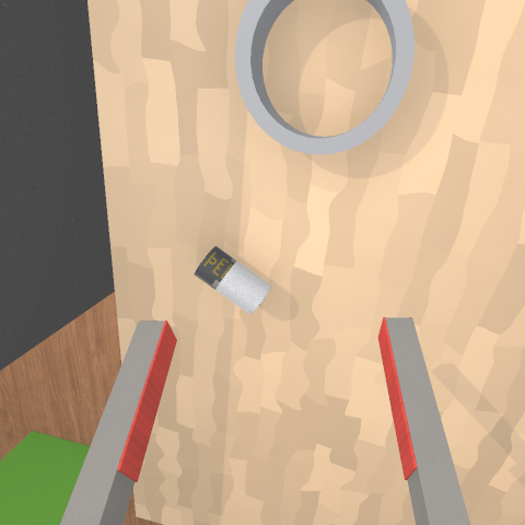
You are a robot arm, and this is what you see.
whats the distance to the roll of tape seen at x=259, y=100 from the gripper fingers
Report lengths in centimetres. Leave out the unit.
13.6
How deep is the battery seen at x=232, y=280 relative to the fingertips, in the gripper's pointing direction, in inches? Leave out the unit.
3.6
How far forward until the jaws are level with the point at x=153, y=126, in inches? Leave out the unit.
6.3
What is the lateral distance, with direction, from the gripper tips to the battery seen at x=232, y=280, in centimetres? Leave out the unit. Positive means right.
-3.8
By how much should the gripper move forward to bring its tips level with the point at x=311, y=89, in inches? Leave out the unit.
6.0
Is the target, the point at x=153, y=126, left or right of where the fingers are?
left
